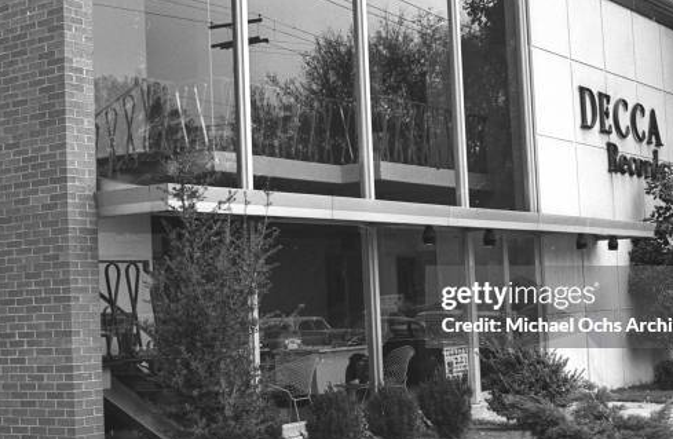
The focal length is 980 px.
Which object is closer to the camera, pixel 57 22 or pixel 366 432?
pixel 57 22

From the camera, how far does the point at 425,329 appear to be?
12914 mm

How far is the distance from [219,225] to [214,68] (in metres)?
3.06

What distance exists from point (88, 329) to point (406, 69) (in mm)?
5999

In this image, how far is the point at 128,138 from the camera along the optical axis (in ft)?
31.0

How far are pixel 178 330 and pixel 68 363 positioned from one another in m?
1.83

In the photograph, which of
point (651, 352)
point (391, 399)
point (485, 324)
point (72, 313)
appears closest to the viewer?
point (72, 313)

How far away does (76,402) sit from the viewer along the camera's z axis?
28.1 ft

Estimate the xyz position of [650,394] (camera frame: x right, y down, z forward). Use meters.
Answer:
(5.11, 2.84, 15.92)

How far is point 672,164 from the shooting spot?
63.1 feet

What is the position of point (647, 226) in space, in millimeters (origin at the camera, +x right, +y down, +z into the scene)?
(5519, 122, 17350)

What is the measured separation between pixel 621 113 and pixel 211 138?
1000cm

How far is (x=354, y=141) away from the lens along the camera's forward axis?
39.0 ft

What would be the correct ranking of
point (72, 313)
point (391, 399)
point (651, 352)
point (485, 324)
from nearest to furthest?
1. point (72, 313)
2. point (391, 399)
3. point (485, 324)
4. point (651, 352)

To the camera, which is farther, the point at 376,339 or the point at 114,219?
the point at 376,339

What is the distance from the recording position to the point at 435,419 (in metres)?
11.1

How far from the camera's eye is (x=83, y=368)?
865 centimetres

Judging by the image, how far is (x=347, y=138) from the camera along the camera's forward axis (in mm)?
11800

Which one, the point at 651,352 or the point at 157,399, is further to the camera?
the point at 651,352

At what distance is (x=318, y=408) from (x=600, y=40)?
10207 millimetres

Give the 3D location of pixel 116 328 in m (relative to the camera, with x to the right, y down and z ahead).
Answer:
(-2.05, 1.01, 9.18)

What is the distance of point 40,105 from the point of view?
900 cm

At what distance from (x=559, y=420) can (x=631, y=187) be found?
12.3m
